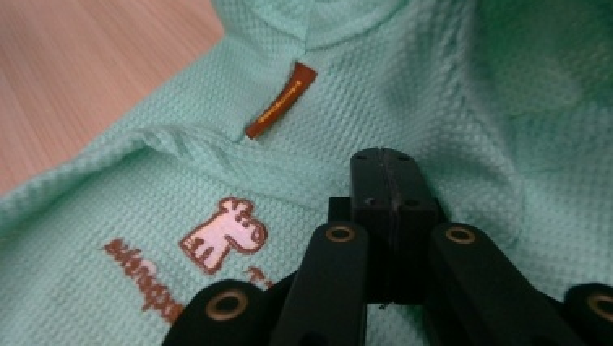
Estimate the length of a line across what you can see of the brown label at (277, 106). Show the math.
Physical span ≈ 3.3 cm
Opposite edges: (253, 139), (308, 66)
Span in pixels = √((308 − 253)² + (139 − 66)²) = 91 px
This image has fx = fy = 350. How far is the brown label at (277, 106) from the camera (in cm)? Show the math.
Distance = focal length × physical span ÷ span in pixels = 350 × 3.3 ÷ 91 = 12.7 cm
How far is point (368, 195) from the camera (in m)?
0.07
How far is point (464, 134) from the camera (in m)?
0.09
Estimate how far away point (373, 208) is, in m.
0.07
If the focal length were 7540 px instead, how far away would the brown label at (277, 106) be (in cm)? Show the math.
Distance = focal length × physical span ÷ span in pixels = 7540 × 3.3 ÷ 91 = 273.4 cm
